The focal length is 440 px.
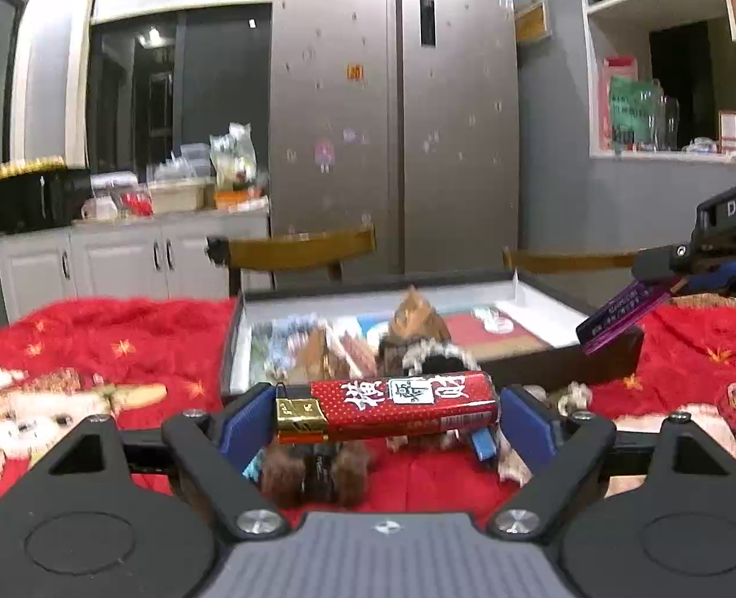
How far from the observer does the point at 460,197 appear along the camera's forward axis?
1.54 metres

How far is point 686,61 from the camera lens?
0.99 metres

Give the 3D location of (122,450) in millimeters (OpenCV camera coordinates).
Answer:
(-51, 31, 77)

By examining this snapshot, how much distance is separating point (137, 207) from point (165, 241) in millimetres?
277

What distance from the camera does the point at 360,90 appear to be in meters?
1.36

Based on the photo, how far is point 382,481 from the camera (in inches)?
8.87

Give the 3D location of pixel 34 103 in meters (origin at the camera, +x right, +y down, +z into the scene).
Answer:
(-1.816, -1.031, 1.668)

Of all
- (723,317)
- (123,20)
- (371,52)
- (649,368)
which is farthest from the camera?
(123,20)

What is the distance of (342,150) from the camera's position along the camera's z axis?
55.32 inches

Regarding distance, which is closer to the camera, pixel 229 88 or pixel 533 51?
pixel 533 51

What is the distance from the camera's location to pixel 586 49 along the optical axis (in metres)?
1.17

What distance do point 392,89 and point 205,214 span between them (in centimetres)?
89.0

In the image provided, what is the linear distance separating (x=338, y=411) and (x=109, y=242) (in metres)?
1.86

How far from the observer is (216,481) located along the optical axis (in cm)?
7.2

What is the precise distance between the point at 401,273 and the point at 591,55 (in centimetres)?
103.3

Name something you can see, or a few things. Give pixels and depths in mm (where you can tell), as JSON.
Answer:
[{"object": "brown furry clip", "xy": [314, 469], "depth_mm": 209}, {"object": "purple lighter", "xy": [622, 317]}, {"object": "open dark box", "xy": [560, 369], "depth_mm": 292}, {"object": "red blanket", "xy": [115, 343], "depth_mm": 410}, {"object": "red lighter", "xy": [387, 409], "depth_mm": 141}]

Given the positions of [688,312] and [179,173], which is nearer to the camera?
[688,312]

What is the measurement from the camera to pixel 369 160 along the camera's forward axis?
1434mm
